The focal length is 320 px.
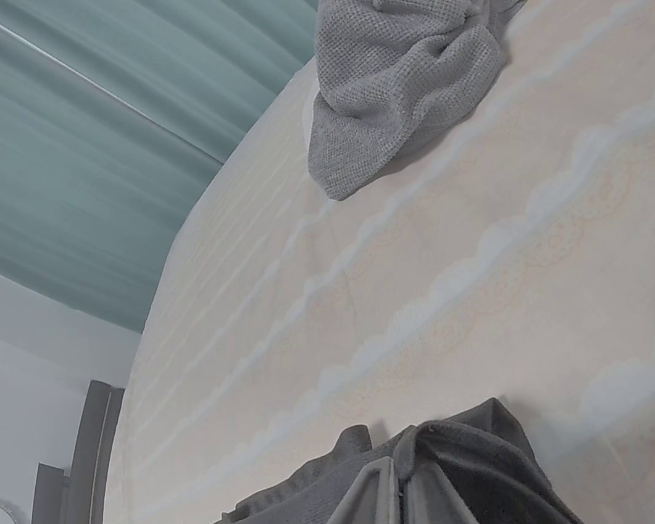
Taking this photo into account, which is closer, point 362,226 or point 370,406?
point 370,406

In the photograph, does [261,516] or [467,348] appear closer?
[467,348]

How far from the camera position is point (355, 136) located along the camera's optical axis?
0.715ft

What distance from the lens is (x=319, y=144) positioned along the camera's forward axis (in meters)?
0.263

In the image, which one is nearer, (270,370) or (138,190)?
(270,370)

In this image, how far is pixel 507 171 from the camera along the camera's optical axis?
136mm

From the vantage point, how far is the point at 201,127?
141.3 cm

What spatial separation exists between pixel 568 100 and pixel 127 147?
5.807 feet

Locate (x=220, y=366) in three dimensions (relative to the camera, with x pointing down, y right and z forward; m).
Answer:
(0.101, -0.110, 0.308)

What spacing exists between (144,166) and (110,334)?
140.0cm

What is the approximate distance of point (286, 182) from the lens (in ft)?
1.312

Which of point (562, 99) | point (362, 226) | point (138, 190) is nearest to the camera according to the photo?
point (562, 99)

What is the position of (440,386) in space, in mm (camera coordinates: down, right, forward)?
(49, 44, 115)

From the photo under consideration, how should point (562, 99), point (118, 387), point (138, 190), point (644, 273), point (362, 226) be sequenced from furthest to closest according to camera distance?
point (118, 387) → point (138, 190) → point (362, 226) → point (562, 99) → point (644, 273)

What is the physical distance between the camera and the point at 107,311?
7.099ft

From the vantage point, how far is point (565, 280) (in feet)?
0.305

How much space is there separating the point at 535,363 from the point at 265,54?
1.483 metres

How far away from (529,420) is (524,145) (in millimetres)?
126

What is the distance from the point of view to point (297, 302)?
23.5cm

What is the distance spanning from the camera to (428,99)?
0.556ft

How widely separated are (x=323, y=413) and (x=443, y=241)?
11.0cm

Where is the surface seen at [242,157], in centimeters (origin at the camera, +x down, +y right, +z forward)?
(-28.8, -24.0, 88.4)

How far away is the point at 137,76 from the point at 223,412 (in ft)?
5.012
